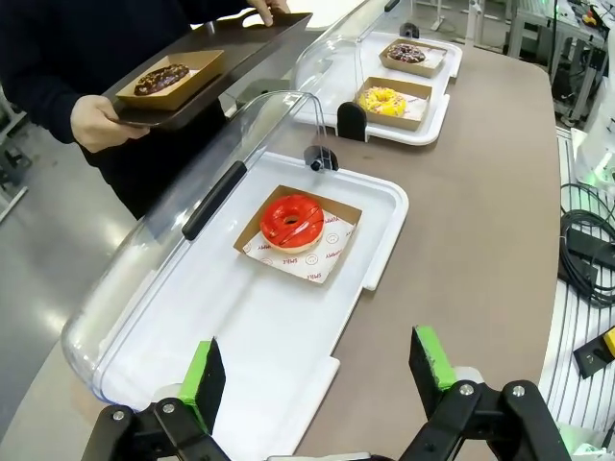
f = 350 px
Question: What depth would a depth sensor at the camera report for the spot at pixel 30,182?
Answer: 2.356m

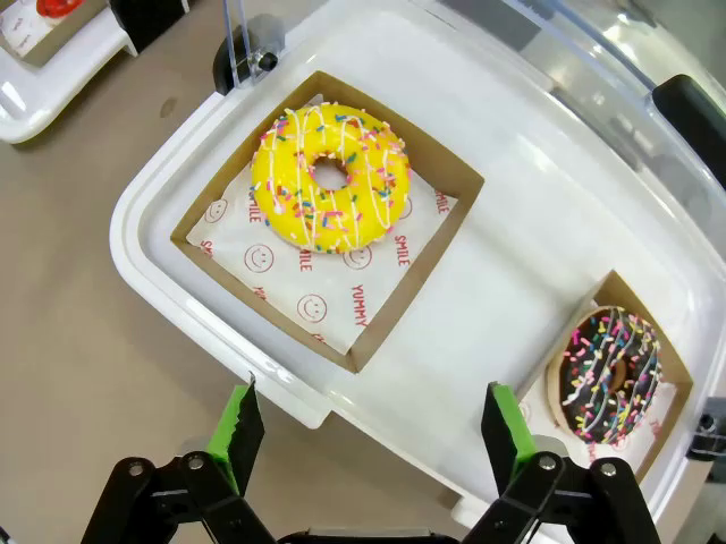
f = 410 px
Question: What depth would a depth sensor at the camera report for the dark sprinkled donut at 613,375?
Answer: 0.228m

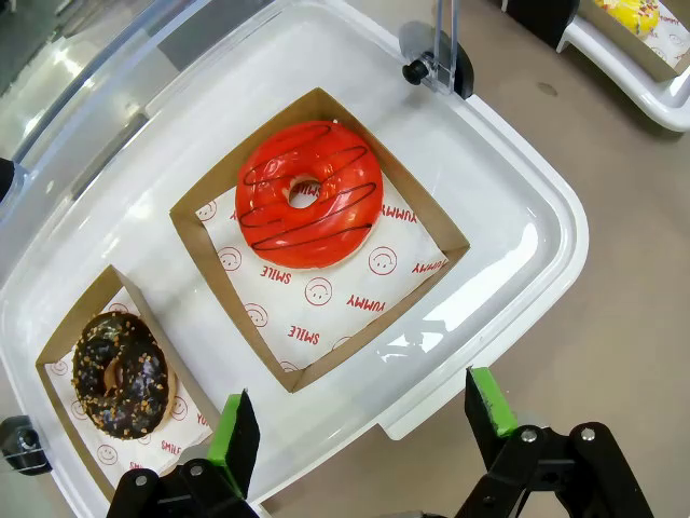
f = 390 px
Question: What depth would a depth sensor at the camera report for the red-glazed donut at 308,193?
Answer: 0.243m

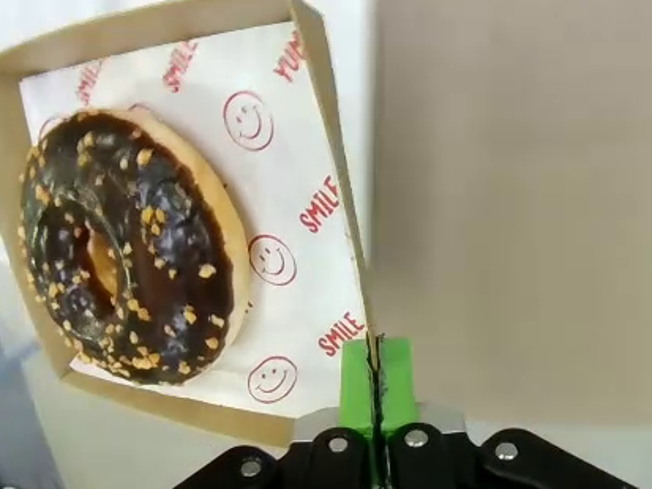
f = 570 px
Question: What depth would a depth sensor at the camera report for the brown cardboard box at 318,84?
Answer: 0.138m

